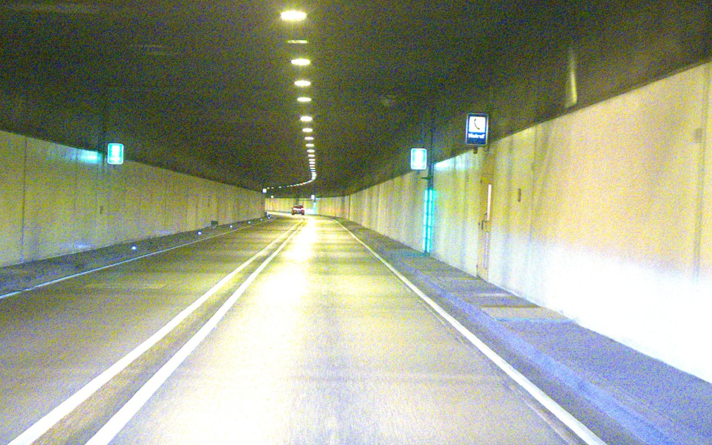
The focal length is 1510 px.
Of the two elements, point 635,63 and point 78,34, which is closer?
point 635,63

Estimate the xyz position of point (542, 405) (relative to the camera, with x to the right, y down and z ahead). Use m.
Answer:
(1.45, 1.41, 11.74)

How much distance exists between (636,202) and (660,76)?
1569 millimetres

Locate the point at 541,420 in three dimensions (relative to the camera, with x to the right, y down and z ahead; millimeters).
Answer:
(1332, 1416, 10868)

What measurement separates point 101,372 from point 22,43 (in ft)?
57.0

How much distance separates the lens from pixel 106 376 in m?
13.4

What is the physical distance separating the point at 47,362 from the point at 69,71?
21957mm

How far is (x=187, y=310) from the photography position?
21.7 m

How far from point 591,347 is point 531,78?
1022 centimetres

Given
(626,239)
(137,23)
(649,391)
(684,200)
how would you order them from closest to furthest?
(649,391)
(684,200)
(626,239)
(137,23)

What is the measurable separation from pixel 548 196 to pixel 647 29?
22.6ft

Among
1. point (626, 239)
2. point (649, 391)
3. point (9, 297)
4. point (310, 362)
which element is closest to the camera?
point (649, 391)

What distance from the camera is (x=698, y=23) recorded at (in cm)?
1340

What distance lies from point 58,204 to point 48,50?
3.81 meters

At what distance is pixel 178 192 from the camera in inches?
2422

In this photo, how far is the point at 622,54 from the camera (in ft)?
56.0

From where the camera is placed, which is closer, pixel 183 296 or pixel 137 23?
pixel 183 296

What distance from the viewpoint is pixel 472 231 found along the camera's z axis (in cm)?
3444

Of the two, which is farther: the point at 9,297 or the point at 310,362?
the point at 9,297

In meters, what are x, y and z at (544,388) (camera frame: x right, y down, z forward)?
(1.58, 1.39, 12.68)

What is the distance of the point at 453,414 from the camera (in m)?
11.2

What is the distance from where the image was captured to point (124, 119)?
148 ft

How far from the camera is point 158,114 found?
53522mm
